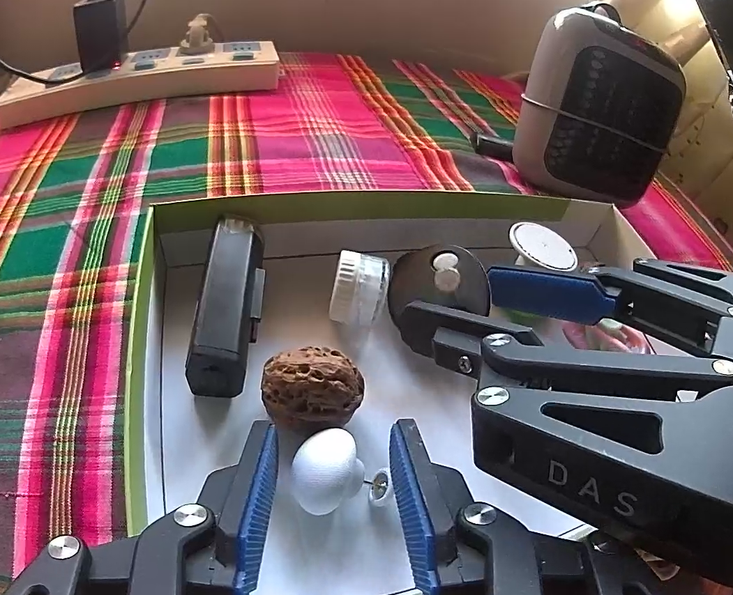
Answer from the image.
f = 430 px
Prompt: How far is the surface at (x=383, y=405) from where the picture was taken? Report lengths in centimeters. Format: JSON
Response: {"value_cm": 15}

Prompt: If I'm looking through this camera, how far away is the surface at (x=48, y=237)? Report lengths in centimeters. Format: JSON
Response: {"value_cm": 18}

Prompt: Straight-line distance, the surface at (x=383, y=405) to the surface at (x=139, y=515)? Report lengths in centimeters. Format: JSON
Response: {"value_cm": 9}

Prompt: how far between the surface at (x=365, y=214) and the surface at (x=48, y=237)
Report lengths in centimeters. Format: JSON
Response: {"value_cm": 16}

